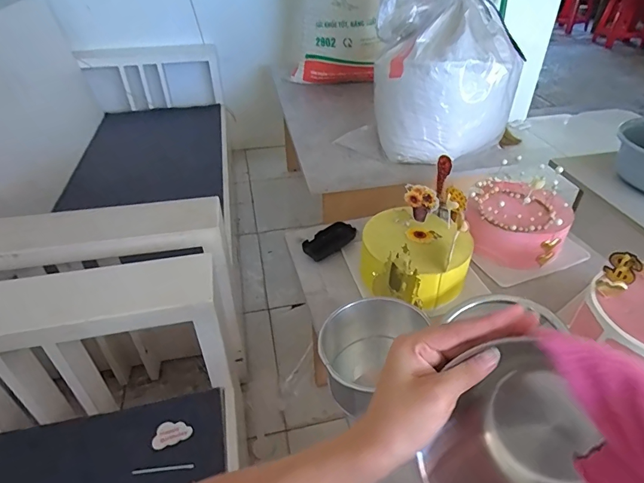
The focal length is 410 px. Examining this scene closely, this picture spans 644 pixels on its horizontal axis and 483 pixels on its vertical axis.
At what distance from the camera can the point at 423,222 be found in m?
0.69

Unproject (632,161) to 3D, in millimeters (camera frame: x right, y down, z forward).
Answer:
(795, -206, 1028)

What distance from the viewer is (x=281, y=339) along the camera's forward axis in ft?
3.94

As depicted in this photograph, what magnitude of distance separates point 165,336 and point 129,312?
0.49 metres

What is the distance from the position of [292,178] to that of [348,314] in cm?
147.9

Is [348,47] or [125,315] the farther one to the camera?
[348,47]

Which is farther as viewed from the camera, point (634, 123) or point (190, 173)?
point (190, 173)

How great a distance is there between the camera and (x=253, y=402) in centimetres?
106.6

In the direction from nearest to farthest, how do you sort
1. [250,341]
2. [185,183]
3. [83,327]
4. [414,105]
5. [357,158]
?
[83,327] → [414,105] → [357,158] → [250,341] → [185,183]

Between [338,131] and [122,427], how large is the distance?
0.90 m

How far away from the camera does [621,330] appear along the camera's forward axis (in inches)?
19.94

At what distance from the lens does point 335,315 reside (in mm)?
558

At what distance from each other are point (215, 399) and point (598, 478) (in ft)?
1.99

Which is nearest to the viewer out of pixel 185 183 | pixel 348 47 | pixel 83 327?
pixel 83 327

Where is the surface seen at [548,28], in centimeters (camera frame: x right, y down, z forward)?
(118.3, -111.2, 210.6)

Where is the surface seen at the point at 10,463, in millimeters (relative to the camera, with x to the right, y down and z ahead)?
(-502, 358, 665)

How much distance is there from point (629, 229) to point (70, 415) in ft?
4.49

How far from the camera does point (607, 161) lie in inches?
42.12

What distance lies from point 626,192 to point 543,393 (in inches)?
38.32

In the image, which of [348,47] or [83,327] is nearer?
[83,327]

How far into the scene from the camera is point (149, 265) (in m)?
0.68

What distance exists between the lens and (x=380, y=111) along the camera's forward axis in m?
1.06

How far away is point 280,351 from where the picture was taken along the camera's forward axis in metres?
1.16
